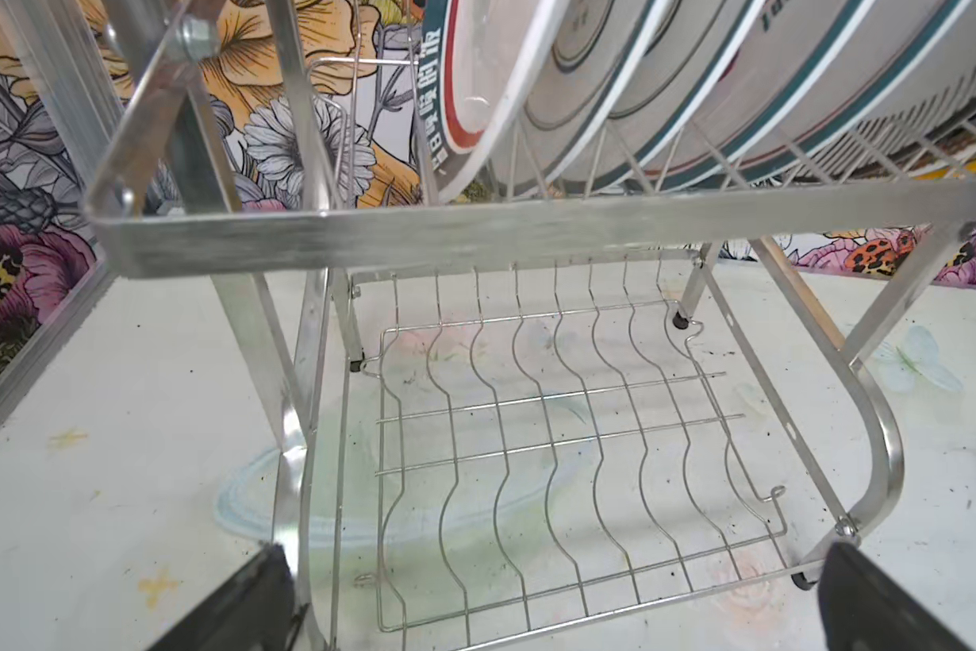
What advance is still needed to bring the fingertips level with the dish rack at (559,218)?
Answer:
Around 3.2 cm
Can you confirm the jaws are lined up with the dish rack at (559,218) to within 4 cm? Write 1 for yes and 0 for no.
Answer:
0
